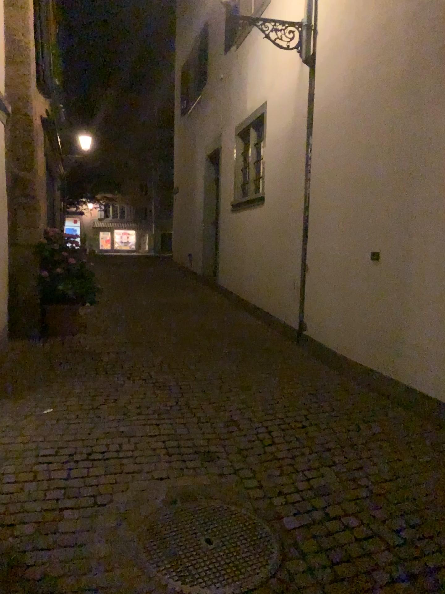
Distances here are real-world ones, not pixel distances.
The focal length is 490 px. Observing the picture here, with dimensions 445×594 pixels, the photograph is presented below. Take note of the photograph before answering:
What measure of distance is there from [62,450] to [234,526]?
1304 millimetres

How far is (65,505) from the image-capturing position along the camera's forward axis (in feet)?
8.71

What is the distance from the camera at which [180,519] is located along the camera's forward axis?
103 inches

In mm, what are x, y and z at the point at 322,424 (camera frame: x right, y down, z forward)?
(766, 1020, 3760)

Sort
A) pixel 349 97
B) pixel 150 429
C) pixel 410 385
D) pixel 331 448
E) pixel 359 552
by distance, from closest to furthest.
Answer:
1. pixel 359 552
2. pixel 331 448
3. pixel 150 429
4. pixel 410 385
5. pixel 349 97

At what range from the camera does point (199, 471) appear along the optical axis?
3109 millimetres

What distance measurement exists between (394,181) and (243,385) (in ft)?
7.43

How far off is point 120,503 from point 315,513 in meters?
1.07

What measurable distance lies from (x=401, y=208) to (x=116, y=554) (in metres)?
3.29

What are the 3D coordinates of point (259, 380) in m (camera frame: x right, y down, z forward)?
(0.37, 0.87, 4.77)

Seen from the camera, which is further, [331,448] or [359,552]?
[331,448]

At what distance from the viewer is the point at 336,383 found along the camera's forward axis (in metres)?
4.60

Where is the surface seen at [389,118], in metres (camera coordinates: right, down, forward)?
(1.44, -1.48, 4.25)

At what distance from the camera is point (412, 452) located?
328 cm

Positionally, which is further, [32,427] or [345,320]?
[345,320]

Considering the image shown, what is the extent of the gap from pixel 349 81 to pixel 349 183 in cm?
96

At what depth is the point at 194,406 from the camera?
416cm

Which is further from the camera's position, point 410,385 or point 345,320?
point 345,320

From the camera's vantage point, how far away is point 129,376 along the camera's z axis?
4.82 metres

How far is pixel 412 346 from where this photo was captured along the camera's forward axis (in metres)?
3.98

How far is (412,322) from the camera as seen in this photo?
13.1 ft

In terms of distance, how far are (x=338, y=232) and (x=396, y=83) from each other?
55.5 inches

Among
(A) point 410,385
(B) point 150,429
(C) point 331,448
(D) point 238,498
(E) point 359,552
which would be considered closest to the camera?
(E) point 359,552
